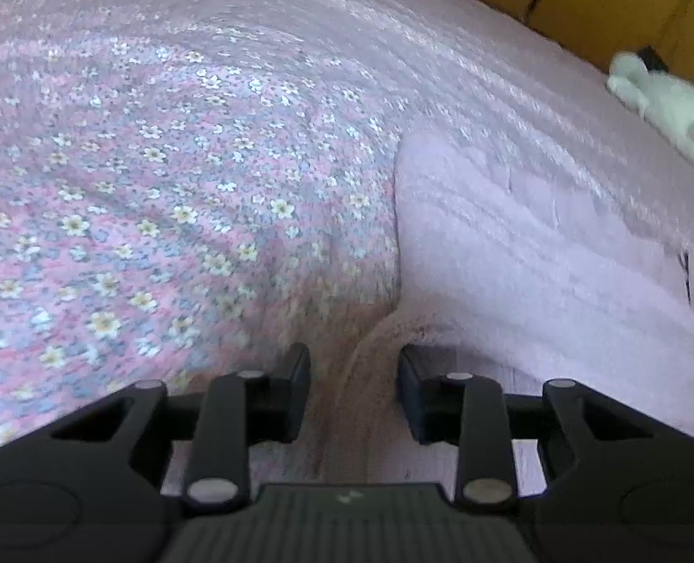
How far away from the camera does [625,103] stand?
3.274 ft

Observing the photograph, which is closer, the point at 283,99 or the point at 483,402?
the point at 483,402

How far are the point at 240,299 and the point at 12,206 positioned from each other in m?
0.104

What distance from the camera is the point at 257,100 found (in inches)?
10.70

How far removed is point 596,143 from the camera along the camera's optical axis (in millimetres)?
535

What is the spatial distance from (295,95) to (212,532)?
0.924ft

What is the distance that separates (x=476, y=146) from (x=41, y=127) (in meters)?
0.297

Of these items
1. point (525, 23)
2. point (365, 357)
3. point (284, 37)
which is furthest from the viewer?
point (525, 23)

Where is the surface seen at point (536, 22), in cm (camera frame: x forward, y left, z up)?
(216.0, -104.6, 140.2)

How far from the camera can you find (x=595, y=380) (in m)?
0.206

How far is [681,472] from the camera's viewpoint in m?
0.056

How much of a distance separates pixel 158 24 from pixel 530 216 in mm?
306

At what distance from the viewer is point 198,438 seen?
0.077 meters

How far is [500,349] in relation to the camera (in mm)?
198

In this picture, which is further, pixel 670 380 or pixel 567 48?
pixel 567 48

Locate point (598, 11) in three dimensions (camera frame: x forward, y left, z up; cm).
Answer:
(201.8, -139.0, 145.9)

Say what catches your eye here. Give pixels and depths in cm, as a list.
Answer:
- bed (281, 11): 41.1 cm
- pale lilac garment (521, 257): 25.4 cm

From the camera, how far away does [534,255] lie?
26.1 cm
